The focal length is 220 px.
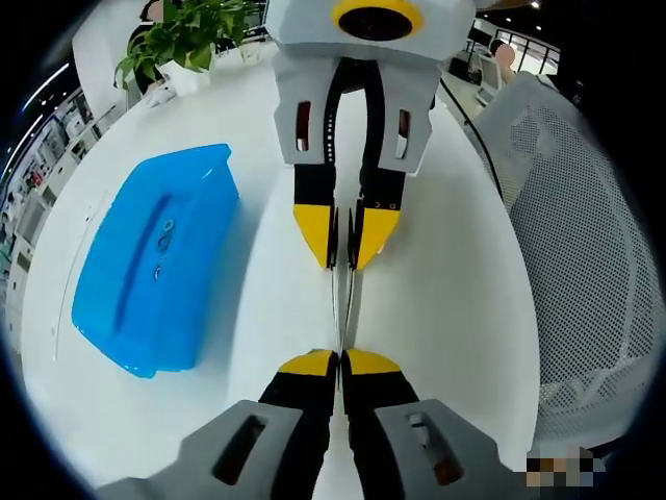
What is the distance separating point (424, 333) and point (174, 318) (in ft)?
0.499

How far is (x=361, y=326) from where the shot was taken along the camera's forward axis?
13.1 cm

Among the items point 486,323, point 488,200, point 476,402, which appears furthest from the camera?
point 488,200

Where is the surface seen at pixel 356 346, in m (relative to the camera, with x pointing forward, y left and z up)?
(0.124, -0.011, -0.058)

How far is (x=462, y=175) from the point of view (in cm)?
20.6

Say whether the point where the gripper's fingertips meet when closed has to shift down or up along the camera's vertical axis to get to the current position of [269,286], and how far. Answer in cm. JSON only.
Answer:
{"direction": "up", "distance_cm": 3.5}

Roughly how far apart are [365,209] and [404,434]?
0.342ft

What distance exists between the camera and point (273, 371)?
0.377 feet

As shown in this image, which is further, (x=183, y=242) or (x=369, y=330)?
(x=369, y=330)

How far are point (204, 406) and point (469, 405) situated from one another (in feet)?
0.579

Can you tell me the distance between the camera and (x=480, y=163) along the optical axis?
224mm

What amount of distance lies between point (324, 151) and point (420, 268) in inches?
4.06

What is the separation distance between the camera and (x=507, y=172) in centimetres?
24.3

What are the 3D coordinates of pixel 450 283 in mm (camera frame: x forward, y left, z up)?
(145, -82, -24)

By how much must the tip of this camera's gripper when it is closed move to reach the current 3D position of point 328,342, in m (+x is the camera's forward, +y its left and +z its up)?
(0.010, 0.009, 0.004)

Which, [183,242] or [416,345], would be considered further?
[416,345]

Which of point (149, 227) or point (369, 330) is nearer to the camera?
point (369, 330)

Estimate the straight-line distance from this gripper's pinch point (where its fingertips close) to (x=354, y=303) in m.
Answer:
0.034

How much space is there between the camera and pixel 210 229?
0.137 metres

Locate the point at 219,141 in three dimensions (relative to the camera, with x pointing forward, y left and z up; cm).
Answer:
(23.1, 15.4, 14.3)

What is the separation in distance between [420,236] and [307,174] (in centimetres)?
10.2

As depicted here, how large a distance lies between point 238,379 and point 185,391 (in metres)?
0.046

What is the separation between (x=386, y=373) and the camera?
0.077 metres

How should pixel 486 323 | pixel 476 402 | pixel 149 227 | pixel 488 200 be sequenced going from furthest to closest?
pixel 488 200
pixel 149 227
pixel 486 323
pixel 476 402

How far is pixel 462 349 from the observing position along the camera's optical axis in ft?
0.398

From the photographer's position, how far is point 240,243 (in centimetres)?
15.8

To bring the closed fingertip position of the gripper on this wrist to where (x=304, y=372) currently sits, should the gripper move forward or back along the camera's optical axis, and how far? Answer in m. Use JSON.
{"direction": "back", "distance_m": 0.036}
